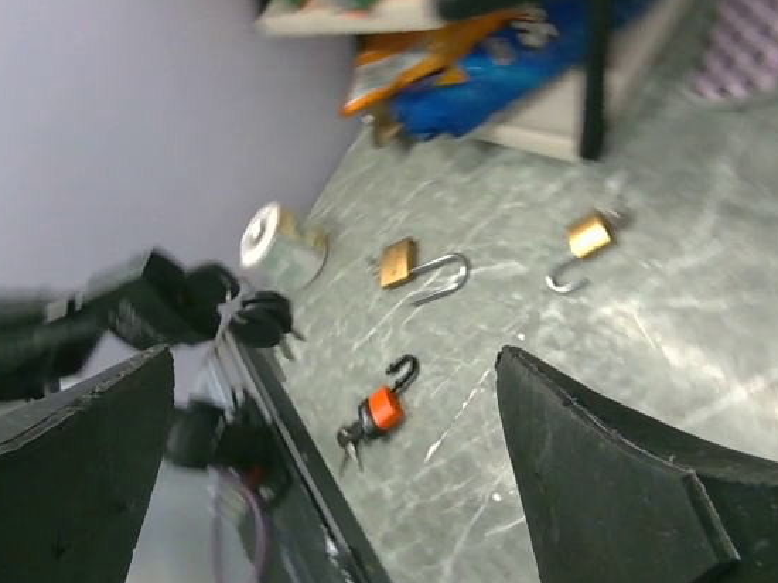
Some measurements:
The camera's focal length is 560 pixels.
| the small brass padlock near (591, 234) distance from fingertips (centimetres) | 40.0 |
